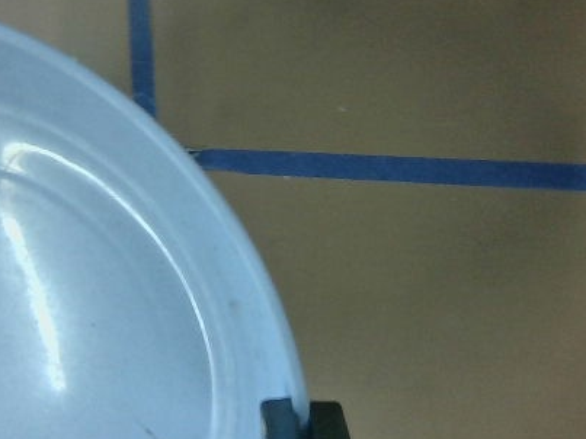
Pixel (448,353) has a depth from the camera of 0.274 metres.
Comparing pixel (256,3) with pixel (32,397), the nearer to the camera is pixel (32,397).
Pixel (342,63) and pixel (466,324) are 0.113 metres apart.
